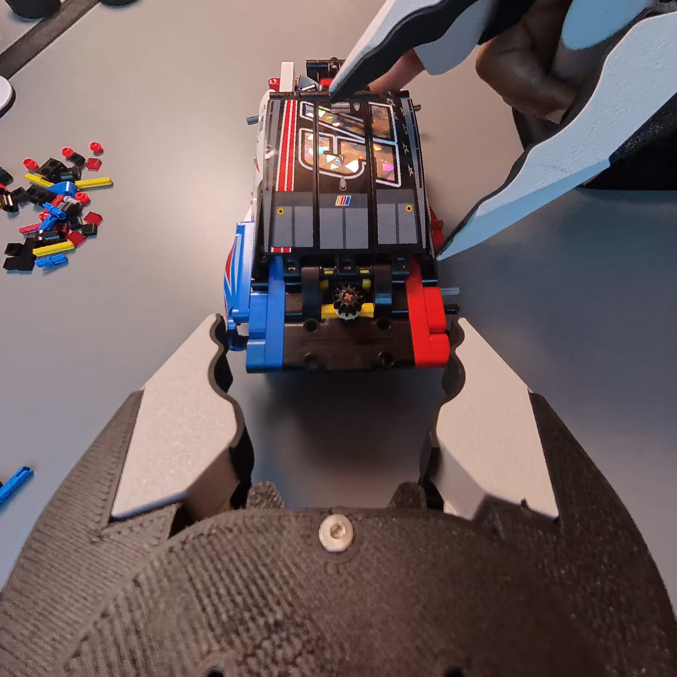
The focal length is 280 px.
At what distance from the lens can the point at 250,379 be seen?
0.17 m

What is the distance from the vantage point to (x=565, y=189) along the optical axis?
10.8 centimetres

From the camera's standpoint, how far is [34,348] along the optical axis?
168 millimetres

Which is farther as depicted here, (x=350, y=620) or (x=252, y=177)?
(x=252, y=177)

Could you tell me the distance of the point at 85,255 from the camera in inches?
7.44

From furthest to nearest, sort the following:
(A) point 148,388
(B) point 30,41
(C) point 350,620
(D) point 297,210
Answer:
(B) point 30,41 > (D) point 297,210 > (A) point 148,388 > (C) point 350,620

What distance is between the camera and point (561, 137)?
10.2 cm

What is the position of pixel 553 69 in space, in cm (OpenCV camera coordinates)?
(10.4, -13.1, 13.8)

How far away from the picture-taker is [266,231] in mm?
122

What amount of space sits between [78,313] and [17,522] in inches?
4.41

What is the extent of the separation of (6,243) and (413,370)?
28.0 centimetres

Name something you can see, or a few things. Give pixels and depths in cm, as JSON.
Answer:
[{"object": "blue pin", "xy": [14, 483], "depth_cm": 14.1}, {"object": "lego car", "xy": [344, 219], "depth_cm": 12.4}]

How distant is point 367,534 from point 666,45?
0.538ft

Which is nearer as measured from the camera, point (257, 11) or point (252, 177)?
point (252, 177)

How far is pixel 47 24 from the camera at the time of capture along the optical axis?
10.51 inches

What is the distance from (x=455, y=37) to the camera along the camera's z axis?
130 millimetres

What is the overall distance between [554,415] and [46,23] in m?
0.50

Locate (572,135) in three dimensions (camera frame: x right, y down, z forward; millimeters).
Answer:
(83, -72, 101)
